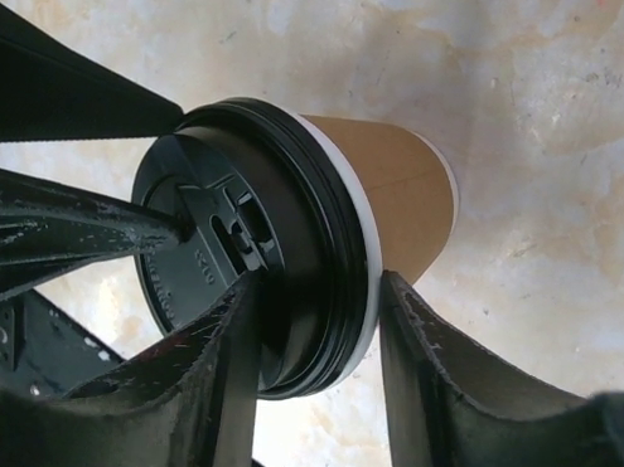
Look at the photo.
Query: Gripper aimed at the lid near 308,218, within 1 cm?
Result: no
